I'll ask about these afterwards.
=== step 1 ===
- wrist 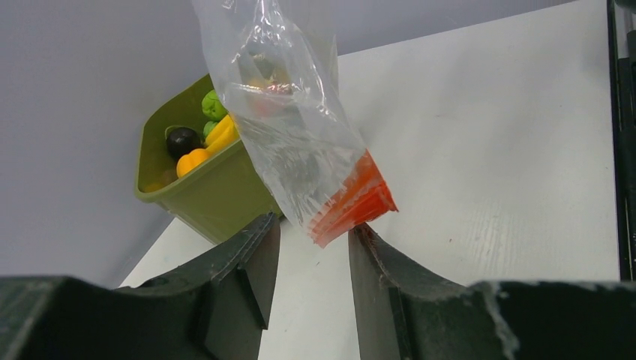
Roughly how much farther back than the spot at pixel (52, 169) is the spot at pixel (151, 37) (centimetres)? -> 12.9cm
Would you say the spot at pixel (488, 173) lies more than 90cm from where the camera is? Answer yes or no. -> no
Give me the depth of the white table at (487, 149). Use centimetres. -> 43.6cm
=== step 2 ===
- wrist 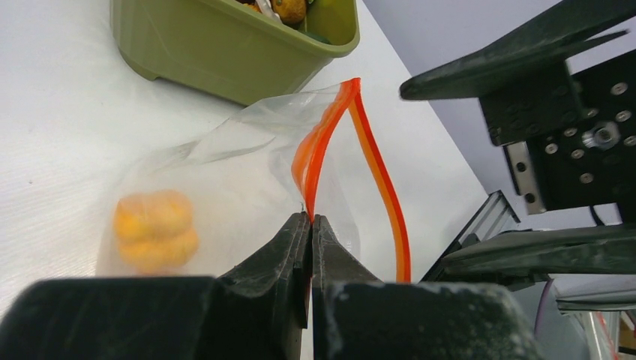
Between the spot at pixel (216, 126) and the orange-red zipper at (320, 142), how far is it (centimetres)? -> 31.0cm
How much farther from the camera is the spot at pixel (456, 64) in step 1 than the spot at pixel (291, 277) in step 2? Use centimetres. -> 52.3cm
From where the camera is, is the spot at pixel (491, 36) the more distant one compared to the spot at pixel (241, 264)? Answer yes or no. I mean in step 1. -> yes
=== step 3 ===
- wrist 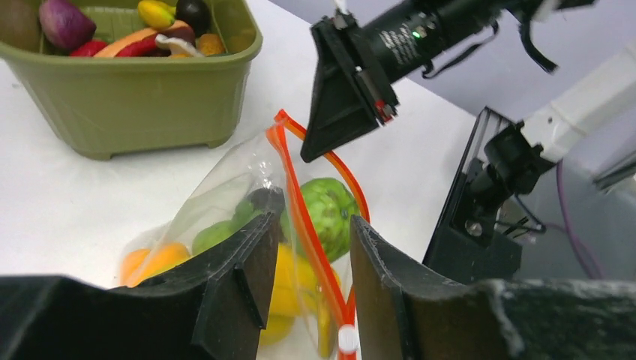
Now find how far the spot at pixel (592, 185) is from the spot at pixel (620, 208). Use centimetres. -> 6.7cm
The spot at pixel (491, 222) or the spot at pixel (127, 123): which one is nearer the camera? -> the spot at pixel (127, 123)
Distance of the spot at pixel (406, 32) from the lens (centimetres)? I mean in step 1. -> 77.2cm
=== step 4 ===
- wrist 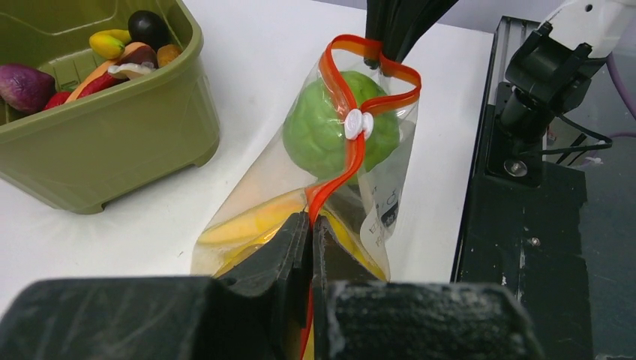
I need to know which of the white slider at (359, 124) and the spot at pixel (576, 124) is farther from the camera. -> the spot at pixel (576, 124)
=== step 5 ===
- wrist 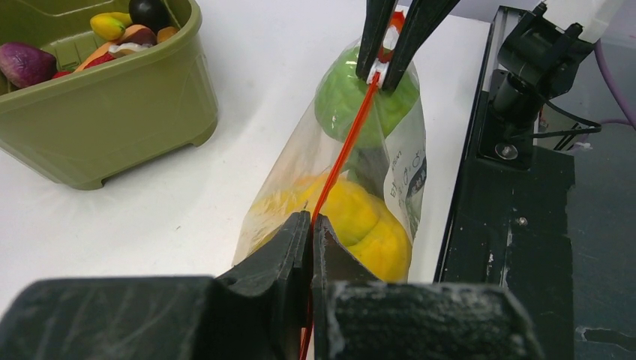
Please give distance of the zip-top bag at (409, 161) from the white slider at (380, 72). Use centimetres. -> 6.8cm
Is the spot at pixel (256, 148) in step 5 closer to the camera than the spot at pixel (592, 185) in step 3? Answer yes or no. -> yes
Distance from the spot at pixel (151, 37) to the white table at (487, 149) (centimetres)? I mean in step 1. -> 68.2cm
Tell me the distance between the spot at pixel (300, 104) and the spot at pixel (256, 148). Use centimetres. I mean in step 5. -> 10.6cm
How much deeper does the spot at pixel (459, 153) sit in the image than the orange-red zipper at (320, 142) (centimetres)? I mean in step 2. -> 61.6cm
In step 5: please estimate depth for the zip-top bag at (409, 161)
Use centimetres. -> 22.5cm
